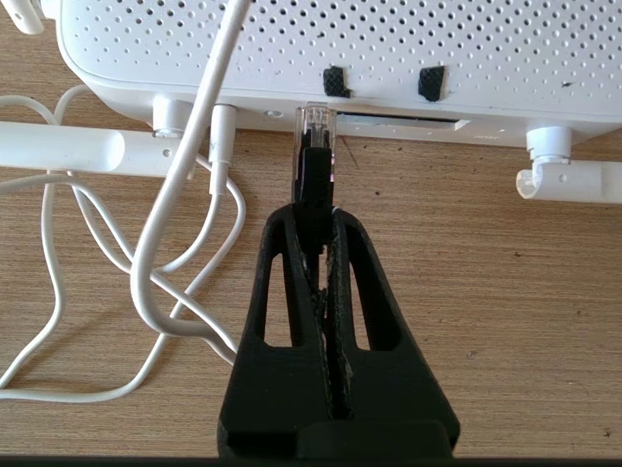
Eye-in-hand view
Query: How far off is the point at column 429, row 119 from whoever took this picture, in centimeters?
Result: about 16.8 centimeters
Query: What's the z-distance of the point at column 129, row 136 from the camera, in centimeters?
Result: about 14.3 centimeters
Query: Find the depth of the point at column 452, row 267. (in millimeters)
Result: about 186 millimeters
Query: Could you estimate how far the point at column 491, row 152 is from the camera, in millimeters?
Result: about 191 millimeters
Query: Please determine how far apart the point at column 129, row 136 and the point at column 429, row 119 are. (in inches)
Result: about 4.4 inches
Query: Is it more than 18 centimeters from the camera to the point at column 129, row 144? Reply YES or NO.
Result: NO
